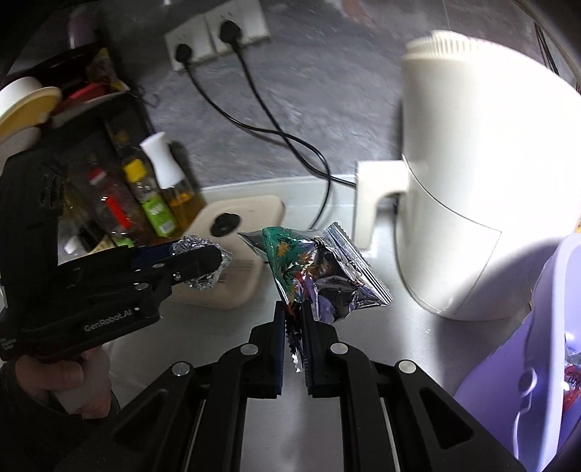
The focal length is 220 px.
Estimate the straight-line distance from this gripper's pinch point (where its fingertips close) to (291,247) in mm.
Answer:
37

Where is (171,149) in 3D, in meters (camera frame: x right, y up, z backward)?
(-0.249, 0.207, -0.386)

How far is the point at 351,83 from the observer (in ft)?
0.801

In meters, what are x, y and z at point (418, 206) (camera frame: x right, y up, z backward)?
(0.114, 0.038, -0.174)

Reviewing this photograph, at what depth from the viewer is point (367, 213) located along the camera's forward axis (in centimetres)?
23.2

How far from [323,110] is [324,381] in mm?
336

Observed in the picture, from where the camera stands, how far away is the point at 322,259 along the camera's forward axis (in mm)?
135

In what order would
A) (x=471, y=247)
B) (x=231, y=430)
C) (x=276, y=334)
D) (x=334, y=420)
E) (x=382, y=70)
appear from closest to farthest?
1. (x=231, y=430)
2. (x=276, y=334)
3. (x=471, y=247)
4. (x=334, y=420)
5. (x=382, y=70)

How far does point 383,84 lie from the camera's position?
231mm

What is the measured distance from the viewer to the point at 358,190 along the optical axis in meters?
0.214

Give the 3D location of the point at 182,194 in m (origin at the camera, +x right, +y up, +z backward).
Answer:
(-0.212, 0.104, -0.390)

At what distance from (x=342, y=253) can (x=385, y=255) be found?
0.575ft

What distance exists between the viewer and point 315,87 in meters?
0.261

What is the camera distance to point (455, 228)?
0.133 meters

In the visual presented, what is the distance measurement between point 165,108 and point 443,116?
0.444m

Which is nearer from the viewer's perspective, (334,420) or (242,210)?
(334,420)

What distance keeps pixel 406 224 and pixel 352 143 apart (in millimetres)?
168

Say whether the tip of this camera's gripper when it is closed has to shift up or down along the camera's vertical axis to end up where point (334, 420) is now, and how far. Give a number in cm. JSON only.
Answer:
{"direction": "down", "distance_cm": 12.2}

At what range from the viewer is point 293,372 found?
203 mm

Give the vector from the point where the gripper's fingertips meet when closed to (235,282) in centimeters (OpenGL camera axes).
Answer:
(-7.0, -0.6, -14.2)

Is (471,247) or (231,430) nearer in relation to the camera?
(231,430)

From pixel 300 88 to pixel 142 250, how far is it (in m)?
0.295

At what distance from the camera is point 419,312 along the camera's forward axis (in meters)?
0.216

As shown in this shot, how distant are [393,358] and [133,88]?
60.4 cm

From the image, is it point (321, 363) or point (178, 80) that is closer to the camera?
point (321, 363)

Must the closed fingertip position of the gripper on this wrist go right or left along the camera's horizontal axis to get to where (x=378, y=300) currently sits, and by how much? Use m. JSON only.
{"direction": "right", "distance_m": 0.055}

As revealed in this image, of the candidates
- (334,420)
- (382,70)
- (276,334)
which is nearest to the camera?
(276,334)
